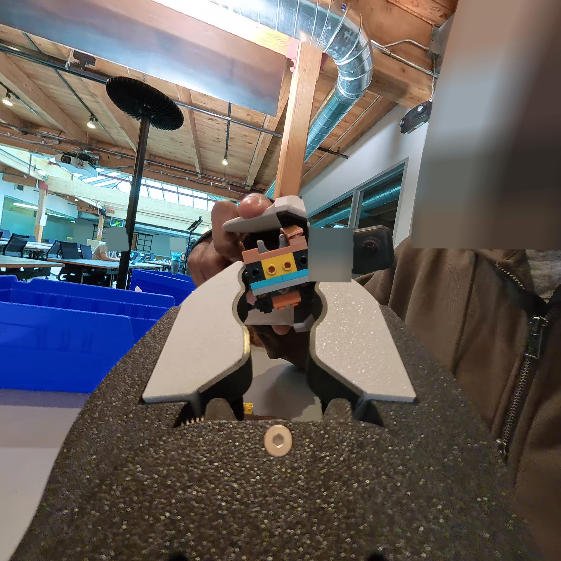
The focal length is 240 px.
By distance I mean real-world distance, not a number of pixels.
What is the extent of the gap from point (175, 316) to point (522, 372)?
0.268m

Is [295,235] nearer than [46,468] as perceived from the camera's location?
Yes

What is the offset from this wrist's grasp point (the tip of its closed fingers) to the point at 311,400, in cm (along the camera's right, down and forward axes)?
(4.8, 19.1, 21.1)

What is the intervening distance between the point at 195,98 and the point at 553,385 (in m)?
4.635

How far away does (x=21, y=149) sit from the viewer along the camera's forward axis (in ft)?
15.733

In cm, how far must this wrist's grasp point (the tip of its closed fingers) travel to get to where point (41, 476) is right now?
24.5

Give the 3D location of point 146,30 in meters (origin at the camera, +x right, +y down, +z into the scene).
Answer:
(-1.019, -1.906, 1.795)

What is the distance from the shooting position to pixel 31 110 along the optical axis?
417.9 cm

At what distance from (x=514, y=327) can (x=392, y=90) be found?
2.784m

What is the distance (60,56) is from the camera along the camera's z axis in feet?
9.738

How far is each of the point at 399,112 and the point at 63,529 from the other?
3.551 metres

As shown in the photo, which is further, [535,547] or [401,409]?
[535,547]

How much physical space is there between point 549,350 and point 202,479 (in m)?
0.260

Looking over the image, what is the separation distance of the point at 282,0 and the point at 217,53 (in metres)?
0.734

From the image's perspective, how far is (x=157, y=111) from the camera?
4.680ft

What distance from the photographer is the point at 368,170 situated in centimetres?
314.1

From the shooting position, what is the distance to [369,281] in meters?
0.431

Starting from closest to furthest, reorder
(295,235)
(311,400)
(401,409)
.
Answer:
(401,409)
(295,235)
(311,400)

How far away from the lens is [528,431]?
18.3 centimetres

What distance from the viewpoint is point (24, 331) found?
0.868ft

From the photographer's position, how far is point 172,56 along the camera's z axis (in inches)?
72.99

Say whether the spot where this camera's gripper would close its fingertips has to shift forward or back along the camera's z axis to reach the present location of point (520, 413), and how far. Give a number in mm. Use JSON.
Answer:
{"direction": "forward", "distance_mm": 46}

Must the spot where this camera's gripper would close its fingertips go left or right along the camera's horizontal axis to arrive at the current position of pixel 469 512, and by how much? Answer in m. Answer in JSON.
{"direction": "right", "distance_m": 0.033}

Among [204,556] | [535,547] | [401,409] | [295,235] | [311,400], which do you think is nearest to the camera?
[204,556]

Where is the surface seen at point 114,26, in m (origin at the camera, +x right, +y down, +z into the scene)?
(-1.236, -1.892, 1.755)

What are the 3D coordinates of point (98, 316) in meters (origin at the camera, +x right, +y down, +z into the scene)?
(-0.212, 0.042, 0.273)
